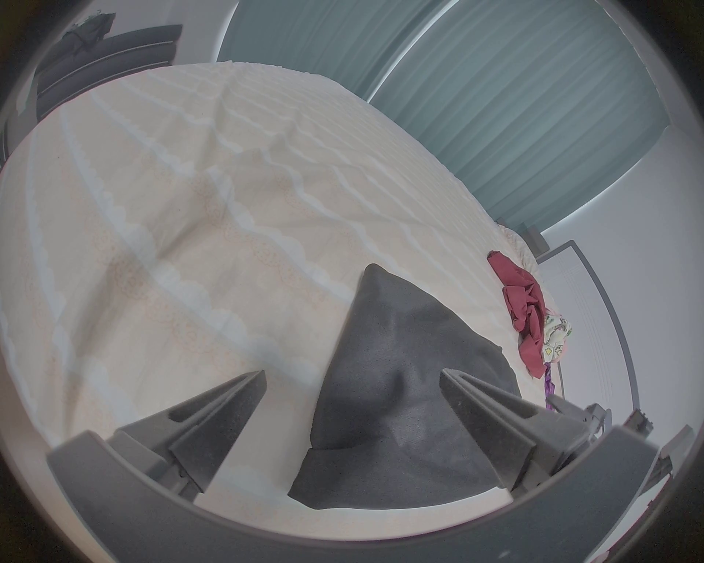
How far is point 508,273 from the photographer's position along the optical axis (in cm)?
46.0

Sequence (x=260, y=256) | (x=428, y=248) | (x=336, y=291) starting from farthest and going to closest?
(x=428, y=248), (x=336, y=291), (x=260, y=256)

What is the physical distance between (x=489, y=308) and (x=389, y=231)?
0.278m

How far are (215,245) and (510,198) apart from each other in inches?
73.23

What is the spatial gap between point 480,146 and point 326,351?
163.6 cm

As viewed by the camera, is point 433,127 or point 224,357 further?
point 433,127

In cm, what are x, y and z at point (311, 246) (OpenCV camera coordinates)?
(-3.5, -3.1, 16.6)

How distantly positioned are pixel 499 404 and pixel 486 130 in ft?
5.383

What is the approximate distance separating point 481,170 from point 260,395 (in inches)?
67.55

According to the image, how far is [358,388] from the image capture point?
0.365ft

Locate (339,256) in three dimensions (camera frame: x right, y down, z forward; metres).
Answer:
(-0.012, -0.024, 0.179)

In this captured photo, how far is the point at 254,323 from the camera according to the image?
11.4cm

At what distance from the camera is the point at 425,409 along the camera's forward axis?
0.118 metres

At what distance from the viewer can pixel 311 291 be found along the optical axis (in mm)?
148

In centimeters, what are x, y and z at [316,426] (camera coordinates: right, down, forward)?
(-2.1, 8.8, 9.8)

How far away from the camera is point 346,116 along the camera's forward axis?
44.1 cm

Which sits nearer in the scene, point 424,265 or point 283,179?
point 283,179

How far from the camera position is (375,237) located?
22.3 centimetres

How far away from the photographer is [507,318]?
38.9cm

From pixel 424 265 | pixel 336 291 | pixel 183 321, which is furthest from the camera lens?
pixel 424 265

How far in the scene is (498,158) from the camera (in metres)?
1.015

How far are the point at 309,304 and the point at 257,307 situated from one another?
1.52 inches

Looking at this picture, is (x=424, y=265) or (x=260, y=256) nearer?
(x=260, y=256)
